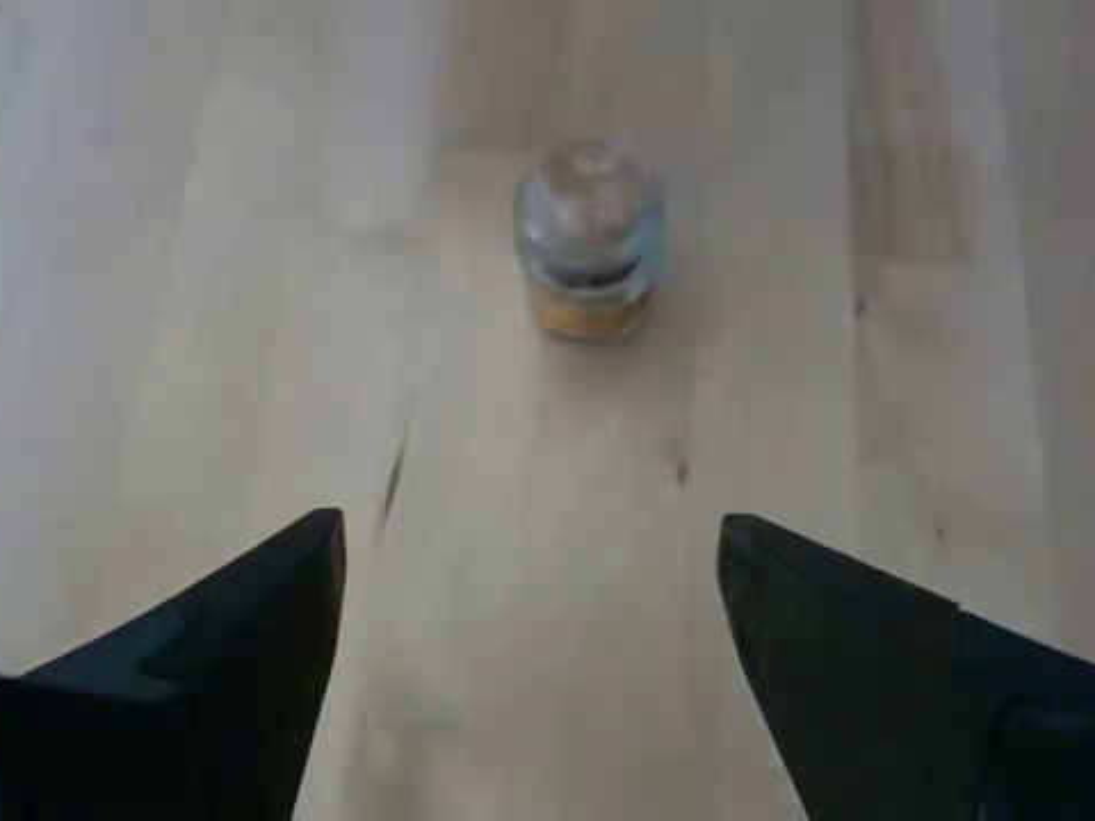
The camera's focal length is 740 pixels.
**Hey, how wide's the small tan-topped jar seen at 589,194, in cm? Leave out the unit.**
3.8

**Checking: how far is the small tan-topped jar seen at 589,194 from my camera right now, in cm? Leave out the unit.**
18.7

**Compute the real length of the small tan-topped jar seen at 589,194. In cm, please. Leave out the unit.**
5.7

